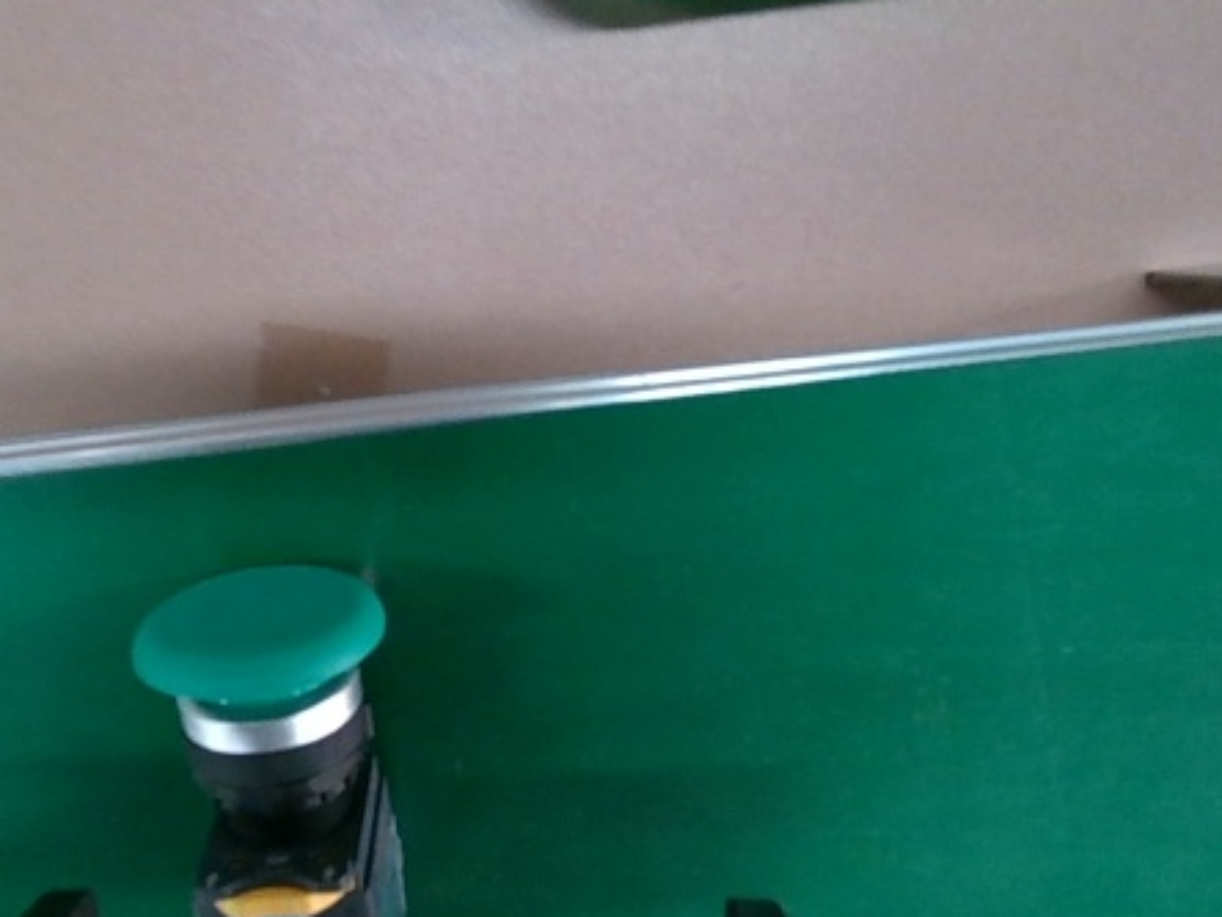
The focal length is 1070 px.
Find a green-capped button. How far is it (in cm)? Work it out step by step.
Position in the image: (260, 637)
Edges: (136, 640), (378, 640)
Span in the image = 378 - 136 = 242 px
True span ≈ 3.8 cm
Distance from the camera = focal length · true span / span in the image = 1070 · 3.8 / 242 = 16.8 cm
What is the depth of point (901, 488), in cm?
18.0
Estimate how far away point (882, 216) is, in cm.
23.3
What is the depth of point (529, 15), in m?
0.219
